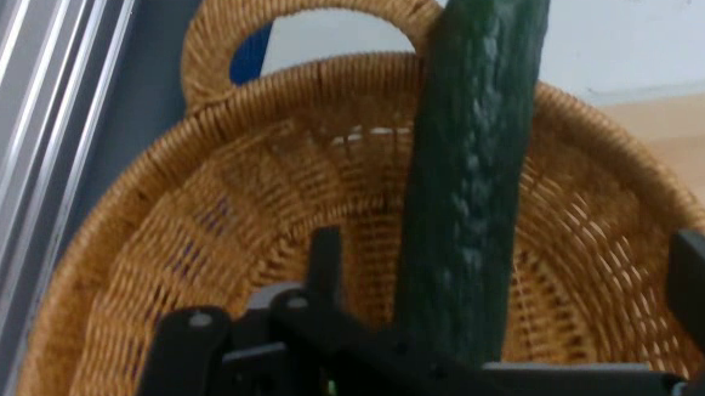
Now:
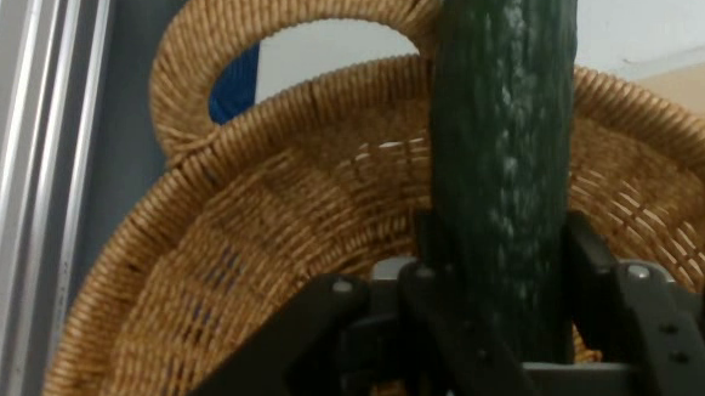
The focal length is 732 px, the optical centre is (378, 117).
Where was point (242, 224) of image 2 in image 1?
[240, 178]
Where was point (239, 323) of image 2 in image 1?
[223, 266]
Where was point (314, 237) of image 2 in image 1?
[301, 202]
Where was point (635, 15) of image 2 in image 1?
[613, 54]
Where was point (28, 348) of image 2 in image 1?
[27, 265]
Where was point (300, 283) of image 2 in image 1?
[283, 240]
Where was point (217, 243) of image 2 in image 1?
[216, 191]
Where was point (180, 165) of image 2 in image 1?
[197, 114]
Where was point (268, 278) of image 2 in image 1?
[255, 231]
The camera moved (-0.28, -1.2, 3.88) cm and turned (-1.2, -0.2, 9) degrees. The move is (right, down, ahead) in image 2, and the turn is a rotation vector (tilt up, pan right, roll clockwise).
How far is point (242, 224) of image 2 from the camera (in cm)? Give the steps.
Same point in image 1: (240, 178)
Lens distortion: small
Corrected for the turn = (240, 178) rotated by (1.2, 0.2, -9) degrees = (253, 183)
Shift in y = 183 - 224 = -41 px
Pixels from centre = 183 - 117 = 66 px
Depth = (focal length * move down - pixels from centre * move ahead) / shift = (732 * (-1.2) - 66 * 3.88) / (-41) = (-878.4 - 256.08) / (-41) = -1134.48 / (-41) = 27.7 cm
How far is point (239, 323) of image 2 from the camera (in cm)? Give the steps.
Same point in image 1: (223, 266)
Lens distortion: small
Corrected for the turn = (223, 266) rotated by (1.2, 0.2, -9) degrees = (250, 272)
Shift in y = 272 - 323 = -51 px
Pixels from centre = 272 - 117 = 155 px
Depth = (focal length * move down - pixels from centre * move ahead) / shift = (732 * (-1.2) - 155 * 3.88) / (-51) = (-878.4 - 601.4) / (-51) = -1479.8 / (-51) = 29.0 cm
